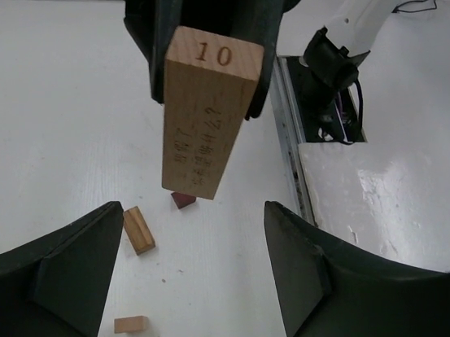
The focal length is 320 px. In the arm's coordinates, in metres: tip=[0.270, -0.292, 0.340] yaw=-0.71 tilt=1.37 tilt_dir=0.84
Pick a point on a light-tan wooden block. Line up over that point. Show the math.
Light-tan wooden block: at (212, 71)
Where the gripper would land: (190, 208)
Offset right in the picture ≈ 0.003 m
Offset up in the picture ≈ 0.006 m
Picture right, in the arm's axes = (cos(yaw), sin(yaw)) = (cos(-0.71), sin(-0.71)) = (0.758, -0.652)
Picture up, in the arm's axes = (-sin(yaw), cos(yaw)) = (0.652, 0.758)
Move = offset right × picture right + offset up × picture up = 0.003 × (0.758, -0.652) + 0.006 × (0.652, 0.758) = (0.006, 0.003) m
New position = tip + move = (0.270, -0.292) + (0.006, 0.003) = (0.276, -0.289) m
Distance to move = √(0.006² + 0.003²) = 0.007 m
Lined up before moving (within 0.02 m)? 0.007 < 0.02, so yes
